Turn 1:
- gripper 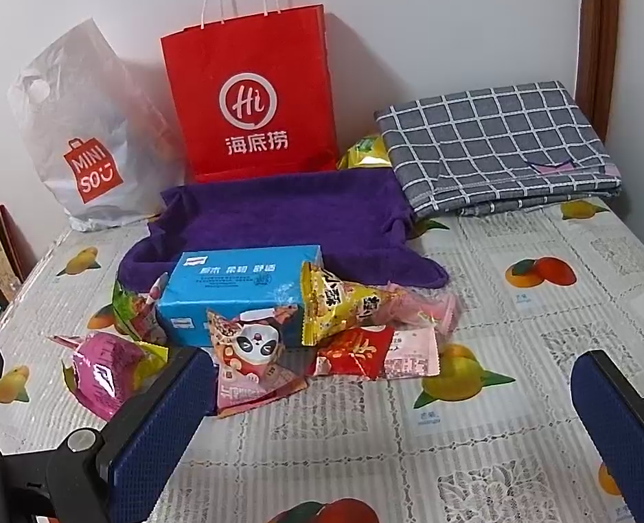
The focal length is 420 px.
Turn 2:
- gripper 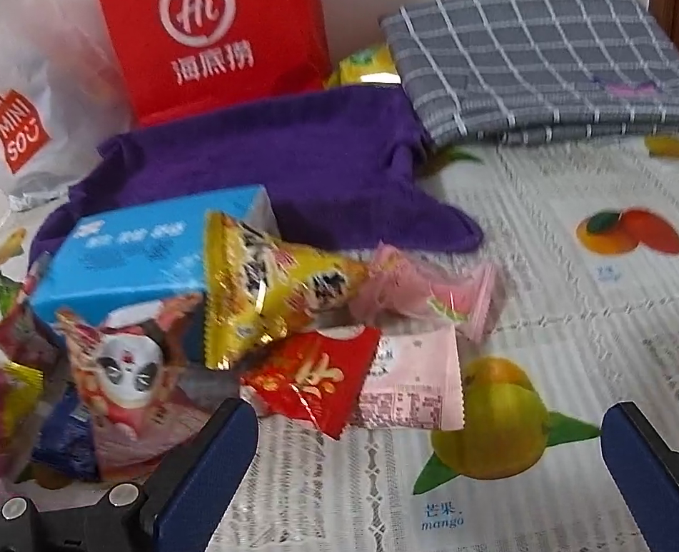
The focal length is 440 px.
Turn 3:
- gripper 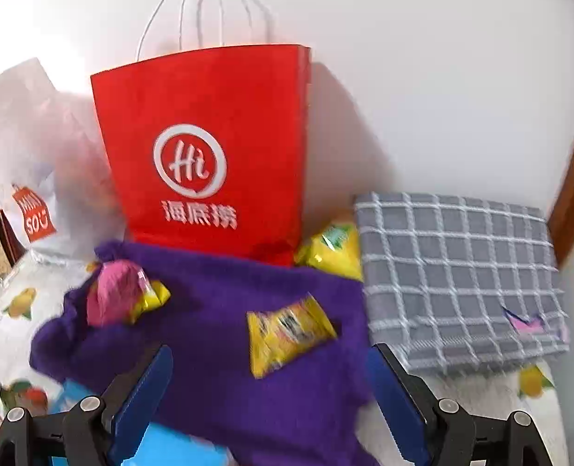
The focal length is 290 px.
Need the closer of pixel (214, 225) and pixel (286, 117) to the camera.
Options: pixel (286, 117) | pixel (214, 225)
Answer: pixel (286, 117)
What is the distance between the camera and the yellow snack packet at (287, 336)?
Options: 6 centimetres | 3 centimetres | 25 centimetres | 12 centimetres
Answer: 25 centimetres
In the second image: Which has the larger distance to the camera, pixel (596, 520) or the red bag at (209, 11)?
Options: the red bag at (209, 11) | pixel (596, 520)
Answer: the red bag at (209, 11)
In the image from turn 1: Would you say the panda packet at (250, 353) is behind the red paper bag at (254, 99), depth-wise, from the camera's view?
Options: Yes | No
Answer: No
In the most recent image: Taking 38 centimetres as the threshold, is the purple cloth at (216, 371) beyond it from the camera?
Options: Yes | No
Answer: No
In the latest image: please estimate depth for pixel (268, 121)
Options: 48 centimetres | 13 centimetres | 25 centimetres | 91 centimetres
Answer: 25 centimetres
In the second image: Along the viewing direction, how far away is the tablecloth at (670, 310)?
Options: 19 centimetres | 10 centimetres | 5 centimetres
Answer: 19 centimetres
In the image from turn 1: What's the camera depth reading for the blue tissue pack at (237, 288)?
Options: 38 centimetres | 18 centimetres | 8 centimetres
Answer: 38 centimetres
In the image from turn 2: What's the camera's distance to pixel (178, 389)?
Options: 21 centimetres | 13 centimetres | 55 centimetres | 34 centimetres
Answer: 21 centimetres
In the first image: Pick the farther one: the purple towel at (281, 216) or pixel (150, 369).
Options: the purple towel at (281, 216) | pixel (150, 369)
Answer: the purple towel at (281, 216)
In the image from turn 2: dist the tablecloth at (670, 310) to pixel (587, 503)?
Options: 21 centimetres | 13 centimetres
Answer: 13 centimetres
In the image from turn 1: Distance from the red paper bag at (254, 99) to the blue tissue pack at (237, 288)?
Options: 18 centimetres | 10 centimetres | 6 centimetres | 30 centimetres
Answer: 30 centimetres
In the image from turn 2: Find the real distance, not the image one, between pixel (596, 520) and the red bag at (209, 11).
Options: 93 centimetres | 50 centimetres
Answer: 50 centimetres
